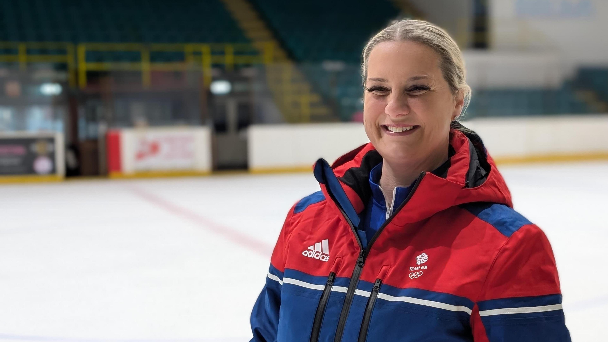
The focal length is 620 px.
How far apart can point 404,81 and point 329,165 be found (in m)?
0.24

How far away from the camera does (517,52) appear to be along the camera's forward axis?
15266 mm

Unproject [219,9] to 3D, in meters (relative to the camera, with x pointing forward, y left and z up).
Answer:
(17.50, 2.37, 4.53)

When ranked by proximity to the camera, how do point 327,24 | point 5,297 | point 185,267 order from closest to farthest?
point 5,297 → point 185,267 → point 327,24

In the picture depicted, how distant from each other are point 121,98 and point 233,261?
8139 millimetres

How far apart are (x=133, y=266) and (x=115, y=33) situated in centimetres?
1225

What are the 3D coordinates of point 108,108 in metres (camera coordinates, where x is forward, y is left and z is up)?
(11.63, 3.65, 1.17)

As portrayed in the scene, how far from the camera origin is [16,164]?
36.0 ft

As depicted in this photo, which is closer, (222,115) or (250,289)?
(250,289)

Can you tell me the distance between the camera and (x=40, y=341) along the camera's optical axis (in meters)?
2.72

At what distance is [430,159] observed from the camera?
4.37ft

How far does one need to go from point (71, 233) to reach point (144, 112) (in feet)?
20.4

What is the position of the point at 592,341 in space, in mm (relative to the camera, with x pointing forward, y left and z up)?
(2561, -1187, -702)

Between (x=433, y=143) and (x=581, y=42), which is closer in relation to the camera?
(x=433, y=143)

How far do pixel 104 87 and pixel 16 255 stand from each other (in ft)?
24.4

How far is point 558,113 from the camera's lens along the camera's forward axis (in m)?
12.9

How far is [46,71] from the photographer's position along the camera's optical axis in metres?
11.3

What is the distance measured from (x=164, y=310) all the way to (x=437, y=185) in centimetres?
232

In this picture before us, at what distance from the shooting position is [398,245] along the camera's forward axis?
1.22 m

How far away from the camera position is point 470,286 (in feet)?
3.62

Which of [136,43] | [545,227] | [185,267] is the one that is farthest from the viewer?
[136,43]

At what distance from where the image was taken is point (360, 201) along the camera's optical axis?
4.40 ft

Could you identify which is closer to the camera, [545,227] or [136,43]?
[545,227]
